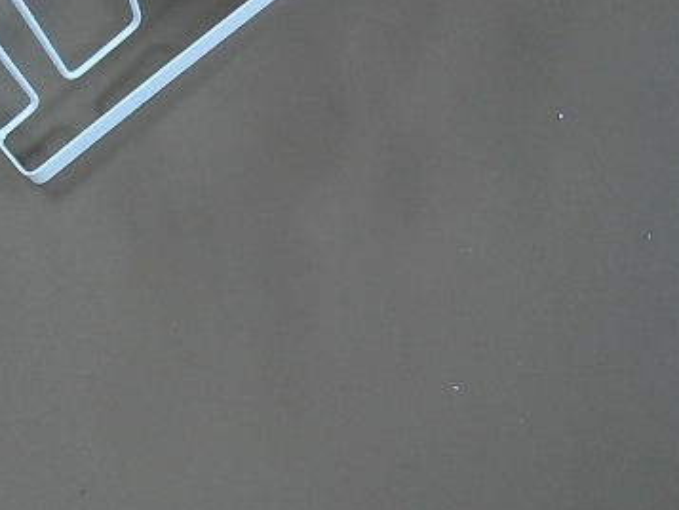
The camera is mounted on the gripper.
Query: Find the distance between the point at <533, 335> and the camera.
Result: ~38.7 cm
Query: Does the point at <253, 429> sit beyond the 20 cm mark from the camera?
Result: yes
Query: Report the depth value at the point at <514, 505>.
Result: ~37.3 cm
Query: So how far away from us is the point at <670, 172> in this picture?
Result: ~40.2 cm
Query: So how far away from us is the point at <255, 122> in this picture?
Result: ~40.5 cm
